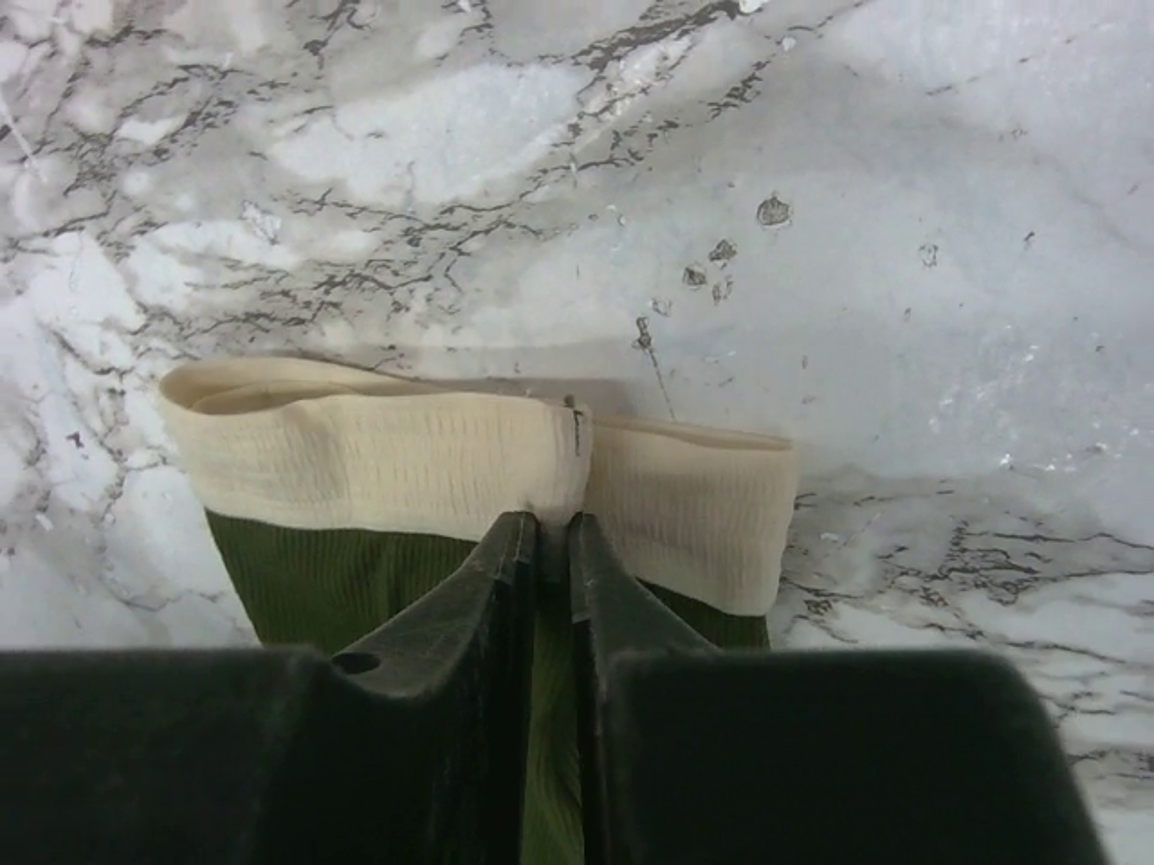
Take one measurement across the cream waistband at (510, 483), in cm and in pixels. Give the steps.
Actual span ~ 14.6 cm
Opposite edges: (166, 424), (785, 531)
Span in the image = sqrt((785 - 166)**2 + (531 - 424)**2) = 628 px
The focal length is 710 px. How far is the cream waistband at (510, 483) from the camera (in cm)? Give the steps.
Depth = focal length * actual span / span in the image = 710 * 14.6 / 628 = 16.5 cm
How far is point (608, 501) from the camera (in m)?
0.15
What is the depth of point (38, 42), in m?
0.17
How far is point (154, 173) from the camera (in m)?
0.18
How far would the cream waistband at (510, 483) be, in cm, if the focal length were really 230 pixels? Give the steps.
Depth = focal length * actual span / span in the image = 230 * 14.6 / 628 = 5.3 cm
